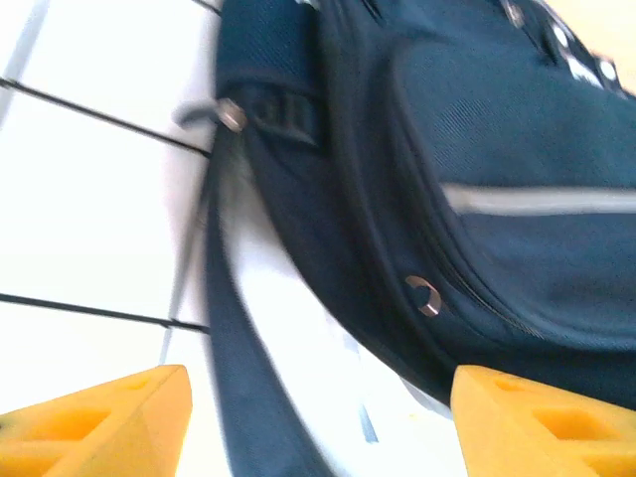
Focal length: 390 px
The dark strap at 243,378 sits 189 mm from the camera.
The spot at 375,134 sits 172 mm from the camera.
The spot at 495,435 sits 74 mm from the camera.
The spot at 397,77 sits 167 mm from the camera.
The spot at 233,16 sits 215 mm from the camera.
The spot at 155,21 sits 232 mm from the camera.
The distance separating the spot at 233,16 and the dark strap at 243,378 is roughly 192 mm.
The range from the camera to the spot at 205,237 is 206 mm.
